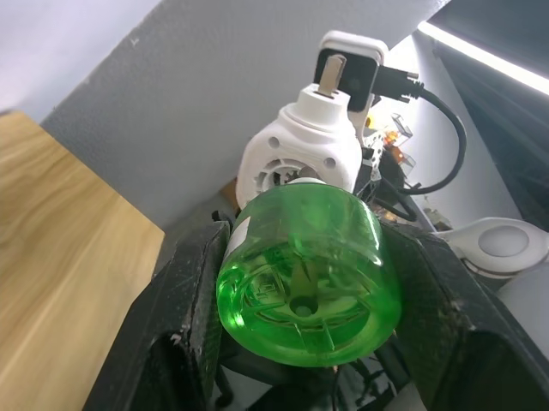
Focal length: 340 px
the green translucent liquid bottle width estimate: 39 millimeters
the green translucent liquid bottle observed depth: 79 millimeters
